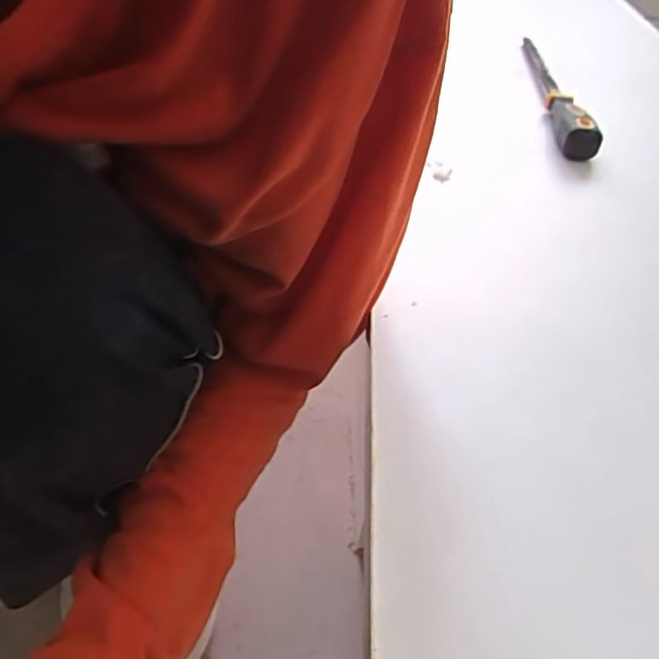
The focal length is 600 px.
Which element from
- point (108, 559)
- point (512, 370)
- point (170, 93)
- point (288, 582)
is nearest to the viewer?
point (170, 93)

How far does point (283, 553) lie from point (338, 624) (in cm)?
8.0

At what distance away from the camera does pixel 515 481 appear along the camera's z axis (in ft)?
3.136

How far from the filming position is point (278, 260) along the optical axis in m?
0.278

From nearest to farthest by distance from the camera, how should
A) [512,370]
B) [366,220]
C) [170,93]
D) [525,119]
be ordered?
[170,93] < [366,220] < [512,370] < [525,119]

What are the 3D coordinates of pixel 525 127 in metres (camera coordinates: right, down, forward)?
(0.370, -0.382, 1.138)

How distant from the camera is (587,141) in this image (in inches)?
20.66

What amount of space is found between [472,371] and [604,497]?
1.064ft

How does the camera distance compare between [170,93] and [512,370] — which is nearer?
[170,93]

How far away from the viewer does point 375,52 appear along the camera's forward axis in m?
0.216

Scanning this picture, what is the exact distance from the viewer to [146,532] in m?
0.294

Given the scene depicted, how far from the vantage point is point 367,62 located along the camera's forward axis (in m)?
0.216

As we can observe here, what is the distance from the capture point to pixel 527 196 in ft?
3.782

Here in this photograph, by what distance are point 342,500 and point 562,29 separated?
3.369 feet

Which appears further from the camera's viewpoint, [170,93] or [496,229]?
[496,229]

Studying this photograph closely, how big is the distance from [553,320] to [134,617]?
89.5 cm

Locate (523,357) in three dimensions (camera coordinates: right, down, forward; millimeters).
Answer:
(330, 47, 1024)

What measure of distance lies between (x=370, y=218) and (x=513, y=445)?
31.95 inches

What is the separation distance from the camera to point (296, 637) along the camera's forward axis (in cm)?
48.9

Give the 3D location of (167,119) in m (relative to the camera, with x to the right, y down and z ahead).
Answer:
(-0.059, -0.076, 0.218)

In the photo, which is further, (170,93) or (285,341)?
(285,341)

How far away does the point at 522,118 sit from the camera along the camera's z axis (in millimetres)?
1140

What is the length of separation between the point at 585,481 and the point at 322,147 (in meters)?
0.778
